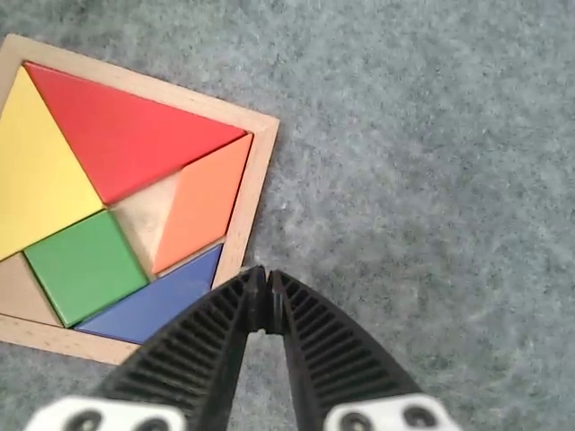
Compute the depth of the spot at pixel (411, 324) in camera coordinates. [centimeters]
Relative to the camera, the spot at pixel (411, 324) sits at a depth of 20 cm.
i need the depth for the spot at pixel (342, 362)
[centimeters]
The z-distance from the camera to the spot at pixel (342, 362) is 9 cm.
I need the actual distance from the spot at pixel (245, 50) to the spot at pixel (445, 312), not the on-screen one. [centimeters]
As the crow flies, the spot at pixel (245, 50) to the spot at pixel (445, 312) is 16 cm.
Please report the distance between the lens and the spot at pixel (412, 244). [centimeters]
From the lens, the spot at pixel (412, 244) is about 20 cm away.
So how far away from us is the spot at pixel (445, 312) in this picture (centimeters)?
The range from the camera to the spot at pixel (445, 312) is 20 cm.
the camera and the spot at pixel (245, 50) less than 50 cm apart?
yes
How far away does the spot at pixel (462, 339) sit from the point where this was shot (centimeters)?
The distance between the lens and the spot at pixel (462, 339) is 20 cm.
